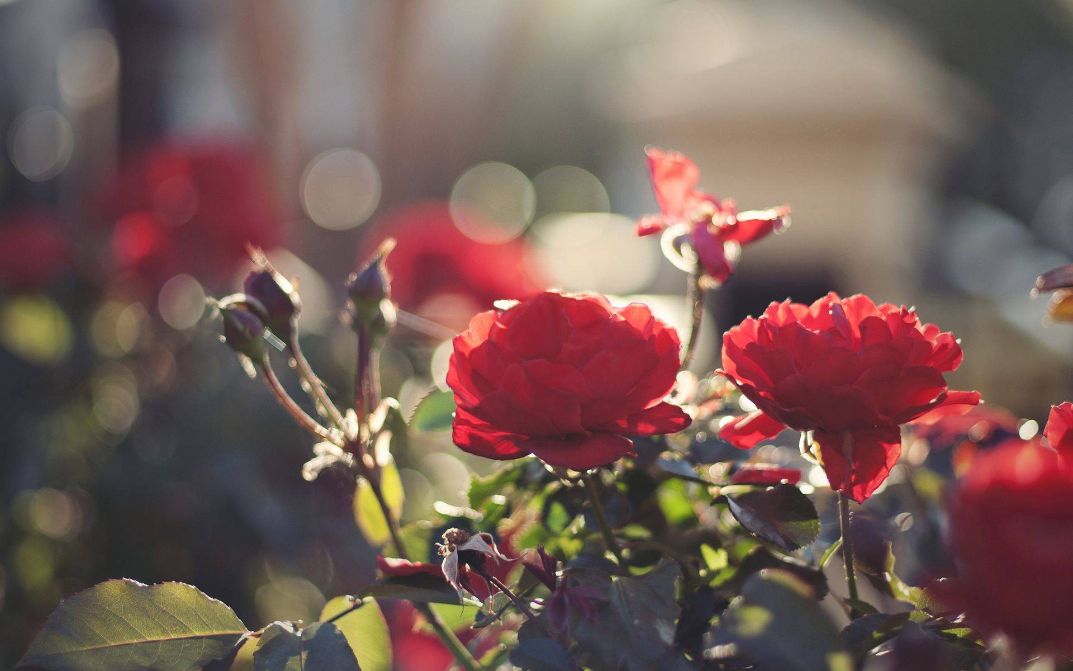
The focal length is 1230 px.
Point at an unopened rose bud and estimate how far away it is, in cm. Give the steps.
Location: (273, 296)
Opposite edges: (251, 249), (290, 341)
Apparent span = √((290 − 251)² + (341 − 249)²) = 100 px
True span ≈ 2.6 cm
Depth = focal length × true span ÷ apparent span = 1230 × 2.6 ÷ 100 = 32.0 cm
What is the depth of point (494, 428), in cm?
27.5
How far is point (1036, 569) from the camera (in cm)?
20.7
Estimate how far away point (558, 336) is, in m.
0.278
